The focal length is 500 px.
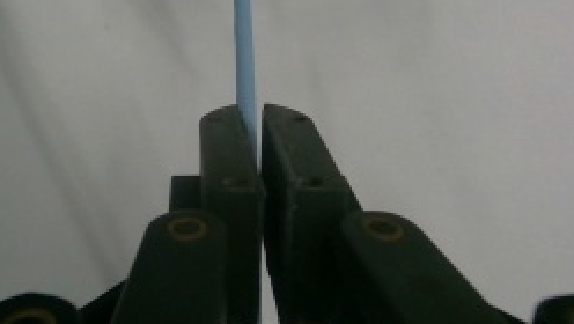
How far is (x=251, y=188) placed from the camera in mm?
79

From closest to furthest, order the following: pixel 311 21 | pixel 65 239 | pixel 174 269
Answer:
pixel 174 269 → pixel 65 239 → pixel 311 21

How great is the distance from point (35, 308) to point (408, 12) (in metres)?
0.190

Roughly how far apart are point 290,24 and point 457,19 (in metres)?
0.072

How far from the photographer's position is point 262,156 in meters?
0.100

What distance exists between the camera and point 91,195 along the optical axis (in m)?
0.160

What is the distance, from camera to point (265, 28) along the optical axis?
19.1cm

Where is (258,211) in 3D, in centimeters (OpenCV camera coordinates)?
(-0.5, 0.8, 8.0)

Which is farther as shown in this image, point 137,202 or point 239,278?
point 137,202

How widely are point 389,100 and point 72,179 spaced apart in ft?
0.396

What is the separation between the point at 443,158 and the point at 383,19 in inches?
2.34

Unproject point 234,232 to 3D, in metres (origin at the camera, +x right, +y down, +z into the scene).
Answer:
(-0.008, 0.011, 0.080)

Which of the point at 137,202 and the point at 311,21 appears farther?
the point at 311,21

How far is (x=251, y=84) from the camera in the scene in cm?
18.1

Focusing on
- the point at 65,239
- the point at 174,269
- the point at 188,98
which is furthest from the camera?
the point at 188,98

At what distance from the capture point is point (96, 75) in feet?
0.550

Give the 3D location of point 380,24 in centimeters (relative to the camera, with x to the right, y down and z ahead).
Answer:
(3.7, -5.5, 20.6)

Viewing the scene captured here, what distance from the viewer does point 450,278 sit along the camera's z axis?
0.068 metres

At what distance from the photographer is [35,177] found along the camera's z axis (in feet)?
0.510

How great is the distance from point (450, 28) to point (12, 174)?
0.178m

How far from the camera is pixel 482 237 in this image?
0.201 m

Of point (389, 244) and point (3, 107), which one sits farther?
point (3, 107)

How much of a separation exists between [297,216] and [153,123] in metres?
0.105
